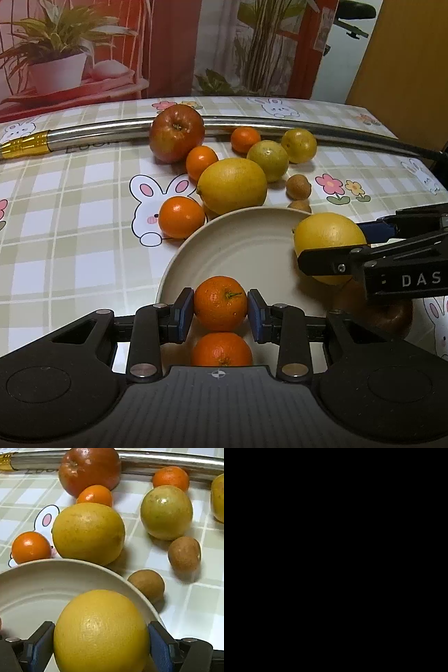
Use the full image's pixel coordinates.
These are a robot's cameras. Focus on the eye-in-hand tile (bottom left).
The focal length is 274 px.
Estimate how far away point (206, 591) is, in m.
0.20
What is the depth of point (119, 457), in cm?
30.5
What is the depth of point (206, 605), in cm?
19.3
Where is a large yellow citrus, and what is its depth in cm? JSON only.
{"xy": [102, 639], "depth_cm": 11.6}
